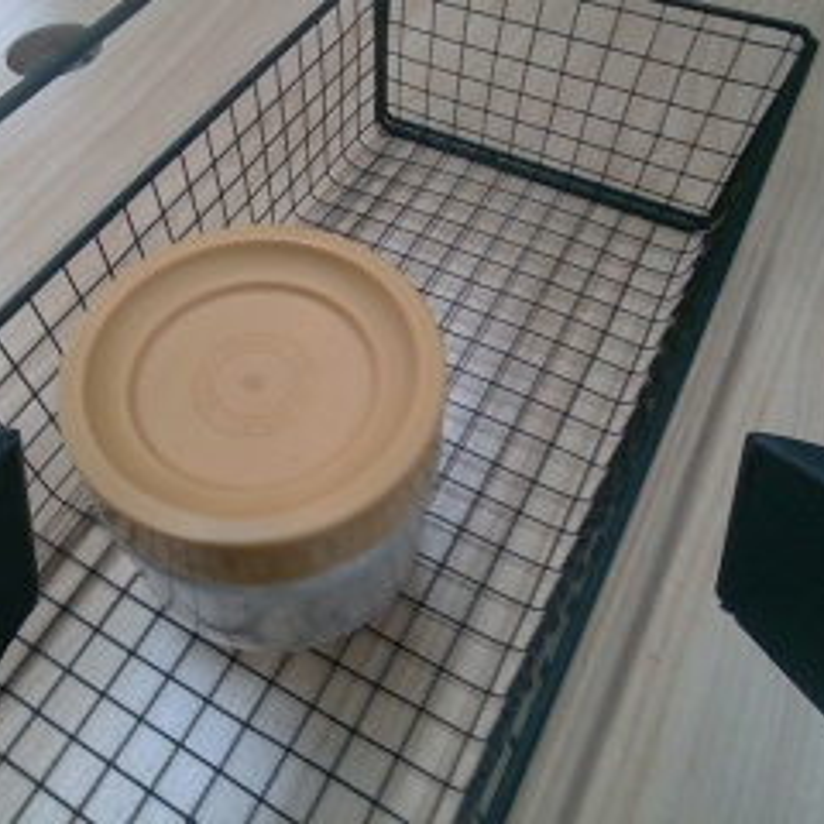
(1) How far from the beige plastic lid located at [255, 375] is the basket located at [533, 145]? Answer in a sentence.
Solution: distance from the basket located at [533, 145] to the beige plastic lid located at [255, 375] is roughly 8.7in
(2) From the camera's point of view, is the beige plastic lid located at [255, 375] or the basket located at [533, 145] farther away? Answer in a sentence.
Solution: When the basket located at [533, 145] and the beige plastic lid located at [255, 375] are compared by camera distance, the farther is the basket.
(3) How wide should I open the fingers to get around the beige plastic lid located at [255, 375]? Answer in a sentence.
Solution: The beige plastic lid located at [255, 375] is roughly 2.9in across.
